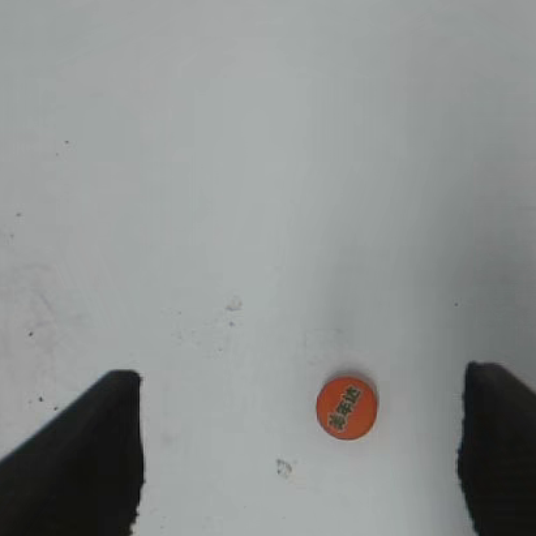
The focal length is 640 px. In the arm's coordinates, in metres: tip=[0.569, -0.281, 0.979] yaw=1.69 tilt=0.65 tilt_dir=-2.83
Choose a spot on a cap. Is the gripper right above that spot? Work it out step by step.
Cap: pixel (344, 404)
Where the gripper would land: (352, 417)
Gap right in the image ≈ -0.003 m
Gap up in the image ≈ 0.005 m
Image right, in the arm's axes = (cos(yaw), sin(yaw)) = (cos(1.69), sin(1.69)) = (-0.119, 0.993)
Image up, in the arm's axes = (-sin(yaw), cos(yaw)) = (-0.993, -0.119)
Move = gap right × image right + gap up × image up = -0.003 × (-0.119, 0.993) + 0.005 × (-0.993, -0.119) = (-0.005, -0.004) m
New position = tip + move = (0.569, -0.281) + (-0.005, -0.004) = (0.564, -0.285) m
Length of the move = √((-0.005)² + (-0.004)²) = 0.006 m
Lined up (within 0.02 m)? 0.006 < 0.02, so yes
